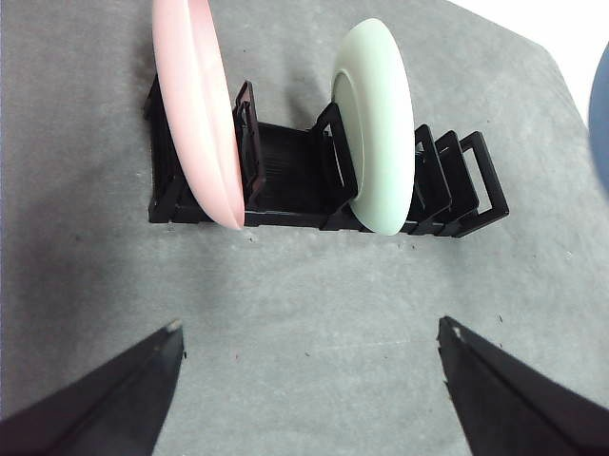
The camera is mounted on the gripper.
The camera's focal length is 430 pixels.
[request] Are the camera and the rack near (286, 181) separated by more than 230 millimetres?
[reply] Yes.
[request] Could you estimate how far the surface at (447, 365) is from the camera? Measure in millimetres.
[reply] 113 millimetres.
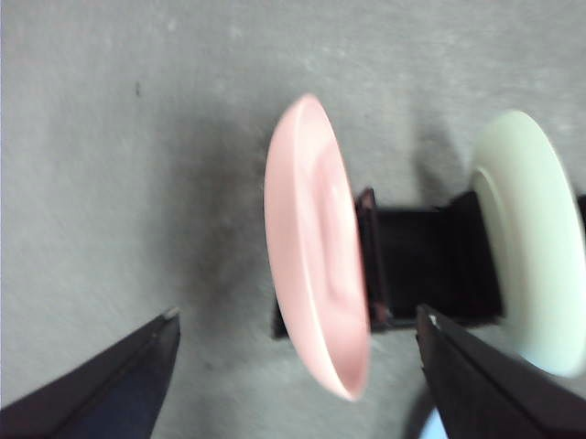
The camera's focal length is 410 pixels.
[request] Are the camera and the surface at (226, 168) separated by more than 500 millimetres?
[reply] No.
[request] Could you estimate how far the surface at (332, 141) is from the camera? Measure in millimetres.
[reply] 352 millimetres.
